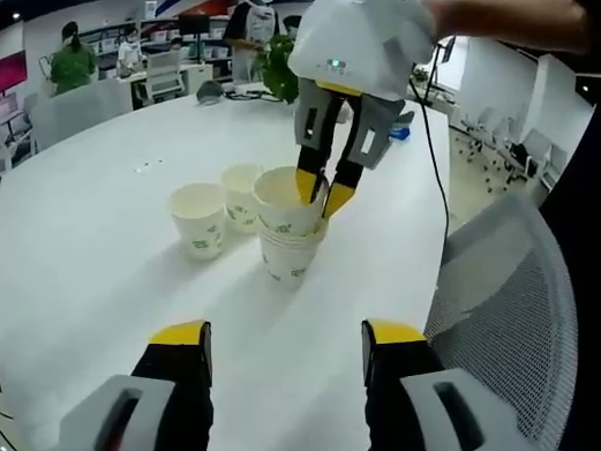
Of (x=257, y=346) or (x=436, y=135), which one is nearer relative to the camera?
(x=257, y=346)

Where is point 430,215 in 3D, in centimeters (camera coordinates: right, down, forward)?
(27.1, -1.8, 45.7)

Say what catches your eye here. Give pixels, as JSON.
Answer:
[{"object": "cup", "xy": [291, 189]}]

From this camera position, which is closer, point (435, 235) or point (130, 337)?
point (130, 337)

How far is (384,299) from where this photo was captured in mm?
300

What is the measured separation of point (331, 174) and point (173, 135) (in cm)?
47.5

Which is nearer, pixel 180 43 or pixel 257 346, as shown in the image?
pixel 257 346

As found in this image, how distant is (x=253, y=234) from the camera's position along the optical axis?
0.36m

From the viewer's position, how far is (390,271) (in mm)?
335

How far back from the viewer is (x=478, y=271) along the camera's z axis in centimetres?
32.2

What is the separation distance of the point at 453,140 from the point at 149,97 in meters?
4.97

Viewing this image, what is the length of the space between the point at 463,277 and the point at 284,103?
3.061 feet

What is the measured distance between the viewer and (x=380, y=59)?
0.10 meters

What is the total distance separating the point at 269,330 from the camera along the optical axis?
9.98 inches

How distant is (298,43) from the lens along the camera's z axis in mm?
105

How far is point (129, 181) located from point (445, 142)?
113.1cm

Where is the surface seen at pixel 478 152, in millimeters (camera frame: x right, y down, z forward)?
(3320, -1269, 3504)

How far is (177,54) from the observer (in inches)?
85.48
